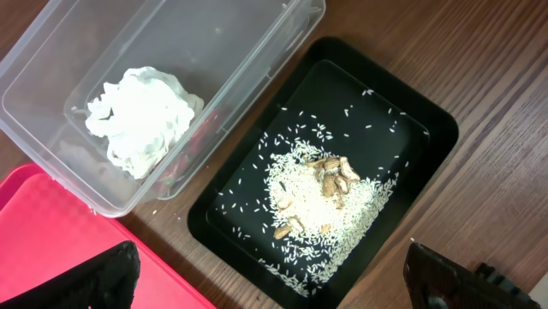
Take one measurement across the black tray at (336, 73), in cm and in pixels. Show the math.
Real size ~ 26.9 cm
Edges: (248, 278), (397, 78)
Size in pixels = sqrt((397 - 248)**2 + (278 - 78)**2) = 249 px
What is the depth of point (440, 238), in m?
0.322
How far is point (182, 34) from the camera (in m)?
0.351
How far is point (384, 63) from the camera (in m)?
0.337
